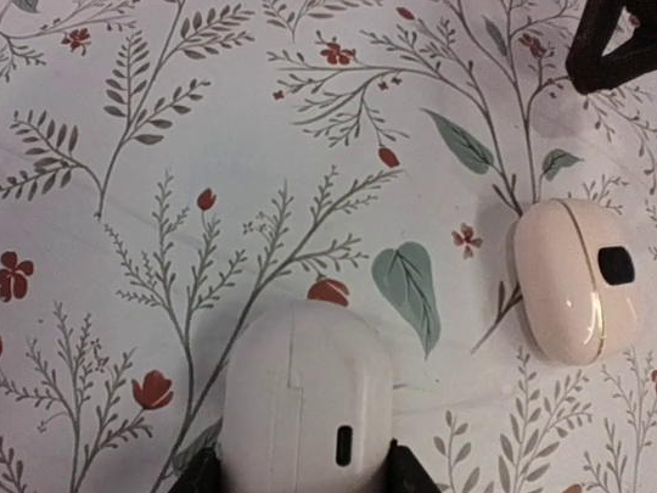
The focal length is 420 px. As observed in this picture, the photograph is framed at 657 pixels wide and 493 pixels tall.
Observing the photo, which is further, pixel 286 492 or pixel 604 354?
pixel 604 354

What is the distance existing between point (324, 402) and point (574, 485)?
0.317 ft

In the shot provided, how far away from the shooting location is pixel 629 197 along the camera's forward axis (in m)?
0.15

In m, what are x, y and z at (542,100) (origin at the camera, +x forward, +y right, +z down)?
(0.161, 0.096, -0.065)

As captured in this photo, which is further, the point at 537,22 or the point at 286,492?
the point at 537,22

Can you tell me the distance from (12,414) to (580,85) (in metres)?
0.21

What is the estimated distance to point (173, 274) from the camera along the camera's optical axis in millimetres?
113

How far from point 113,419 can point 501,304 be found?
120mm

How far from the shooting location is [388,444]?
0.09m

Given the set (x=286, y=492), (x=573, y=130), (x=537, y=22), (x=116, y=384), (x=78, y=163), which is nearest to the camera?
(x=286, y=492)

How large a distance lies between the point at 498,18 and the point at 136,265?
201 mm

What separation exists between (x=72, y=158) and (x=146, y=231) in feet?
0.14

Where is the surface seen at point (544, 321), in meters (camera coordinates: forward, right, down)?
(0.110, 0.064, 0.022)

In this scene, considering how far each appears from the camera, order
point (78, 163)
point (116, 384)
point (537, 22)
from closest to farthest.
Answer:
point (116, 384)
point (78, 163)
point (537, 22)

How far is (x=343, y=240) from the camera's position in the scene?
0.12 metres

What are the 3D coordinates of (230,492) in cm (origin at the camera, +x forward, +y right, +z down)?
(7.8, -2.1, 5.4)

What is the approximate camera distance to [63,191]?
0.12 meters

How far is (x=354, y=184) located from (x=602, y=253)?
82mm

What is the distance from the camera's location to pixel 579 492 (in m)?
0.10

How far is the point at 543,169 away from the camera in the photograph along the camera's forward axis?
0.15 metres

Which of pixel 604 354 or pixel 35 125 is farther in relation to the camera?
pixel 35 125

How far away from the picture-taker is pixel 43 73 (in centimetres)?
13.4

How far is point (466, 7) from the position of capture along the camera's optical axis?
17.9 centimetres
